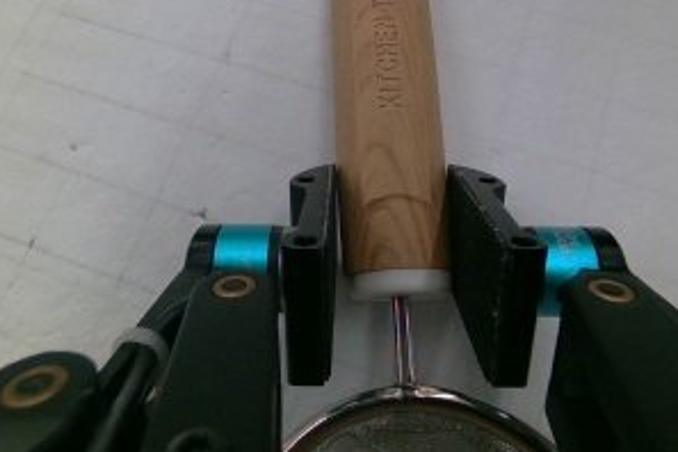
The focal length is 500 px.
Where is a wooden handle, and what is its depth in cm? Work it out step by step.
Pixel: (386, 90)
Edges: (336, 96), (436, 89)
Span in the image = √((436 - 336)² + (96 - 89)²) = 100 px
Physical span ≈ 2.0 cm
Depth = focal length · physical span / span in the image = 500 · 2.0 / 100 = 10.0 cm
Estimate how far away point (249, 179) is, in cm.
11.6
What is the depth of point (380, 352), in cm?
10.4
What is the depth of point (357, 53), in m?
0.098
